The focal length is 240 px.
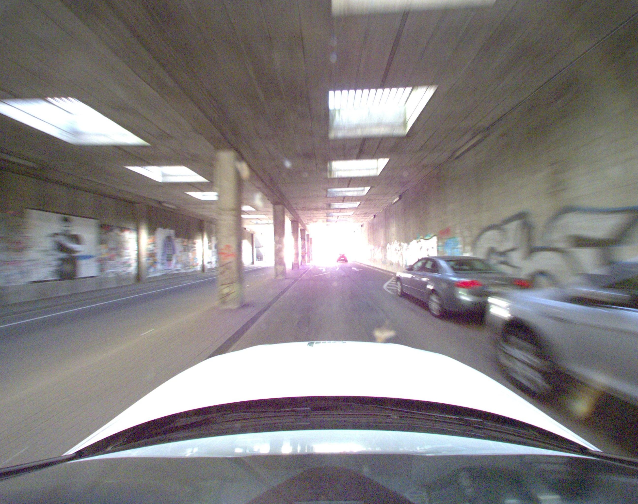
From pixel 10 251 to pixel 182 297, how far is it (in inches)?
227

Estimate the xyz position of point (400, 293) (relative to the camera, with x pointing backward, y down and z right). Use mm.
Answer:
(-8091, 1453, 2619)

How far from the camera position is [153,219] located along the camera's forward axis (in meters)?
15.0

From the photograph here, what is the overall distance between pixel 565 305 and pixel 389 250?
52.4 feet

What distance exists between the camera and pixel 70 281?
9993 millimetres

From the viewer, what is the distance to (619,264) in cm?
187

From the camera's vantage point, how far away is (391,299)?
7477 millimetres

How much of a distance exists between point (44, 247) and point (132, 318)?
688 centimetres

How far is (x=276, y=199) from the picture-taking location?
12.2 metres

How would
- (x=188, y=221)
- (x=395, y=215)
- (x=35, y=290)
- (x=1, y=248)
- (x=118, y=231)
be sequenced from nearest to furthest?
(x=1, y=248)
(x=35, y=290)
(x=118, y=231)
(x=395, y=215)
(x=188, y=221)

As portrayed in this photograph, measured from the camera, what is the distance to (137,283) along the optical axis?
1320 centimetres

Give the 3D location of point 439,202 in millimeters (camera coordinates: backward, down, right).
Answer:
(-9973, -1982, 4871)

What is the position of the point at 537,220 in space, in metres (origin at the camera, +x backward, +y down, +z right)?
(-5.39, -0.66, 4.83)

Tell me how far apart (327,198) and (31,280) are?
43.7ft

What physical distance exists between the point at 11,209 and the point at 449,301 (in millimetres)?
13928

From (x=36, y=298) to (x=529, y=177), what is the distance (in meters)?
16.1

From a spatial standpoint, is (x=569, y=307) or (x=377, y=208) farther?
(x=377, y=208)

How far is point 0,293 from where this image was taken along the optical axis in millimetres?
7864

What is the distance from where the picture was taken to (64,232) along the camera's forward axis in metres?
9.80

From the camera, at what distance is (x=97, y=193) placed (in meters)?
11.2

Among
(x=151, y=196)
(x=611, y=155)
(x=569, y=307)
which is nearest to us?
(x=569, y=307)

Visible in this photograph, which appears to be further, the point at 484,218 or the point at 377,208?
the point at 377,208
